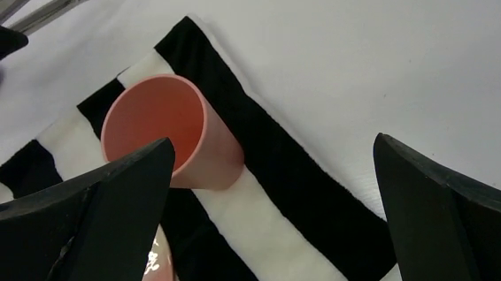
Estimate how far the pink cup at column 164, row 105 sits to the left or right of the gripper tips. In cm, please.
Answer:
left 9.8 centimetres
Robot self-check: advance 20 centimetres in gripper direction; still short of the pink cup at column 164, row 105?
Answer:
no
